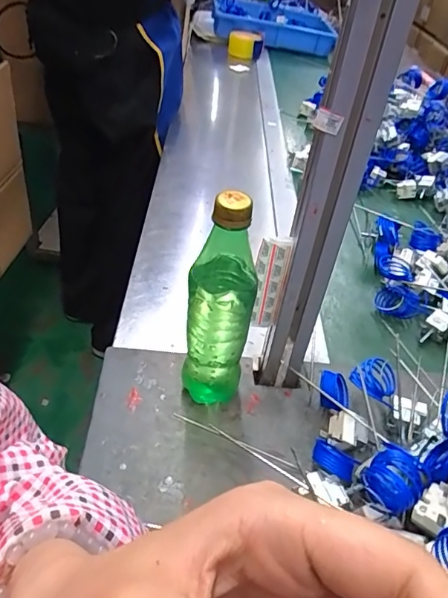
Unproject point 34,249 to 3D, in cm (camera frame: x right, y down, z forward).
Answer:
(-65.8, -17.0, 169.3)

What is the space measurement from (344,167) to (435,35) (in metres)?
2.069

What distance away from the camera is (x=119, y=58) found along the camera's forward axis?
0.939 metres

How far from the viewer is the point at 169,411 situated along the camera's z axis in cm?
51.1

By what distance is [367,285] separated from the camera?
2.431ft

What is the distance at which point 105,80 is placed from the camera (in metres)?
0.963

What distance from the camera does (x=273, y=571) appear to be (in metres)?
0.120

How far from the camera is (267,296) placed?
49.4 cm

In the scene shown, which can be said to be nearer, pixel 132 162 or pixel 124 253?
pixel 132 162

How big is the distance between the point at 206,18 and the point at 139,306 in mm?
1292

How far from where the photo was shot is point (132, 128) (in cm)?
101.5

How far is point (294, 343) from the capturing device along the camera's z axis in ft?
1.726

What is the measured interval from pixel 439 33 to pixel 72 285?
176.9cm

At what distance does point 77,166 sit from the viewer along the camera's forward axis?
1.170 m

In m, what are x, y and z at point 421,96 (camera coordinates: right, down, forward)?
(0.405, -0.414, 0.996)

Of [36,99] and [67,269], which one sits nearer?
[36,99]

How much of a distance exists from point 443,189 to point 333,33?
891mm

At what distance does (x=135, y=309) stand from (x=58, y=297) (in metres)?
1.071

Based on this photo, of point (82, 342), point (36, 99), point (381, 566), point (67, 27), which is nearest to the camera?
point (381, 566)

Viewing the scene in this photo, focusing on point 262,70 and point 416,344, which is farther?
point 262,70

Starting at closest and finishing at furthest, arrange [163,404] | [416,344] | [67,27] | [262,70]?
[163,404] < [416,344] < [67,27] < [262,70]

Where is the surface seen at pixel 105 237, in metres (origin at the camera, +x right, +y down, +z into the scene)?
(-0.300, -0.157, 1.237)

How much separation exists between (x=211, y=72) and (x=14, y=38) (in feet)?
2.235
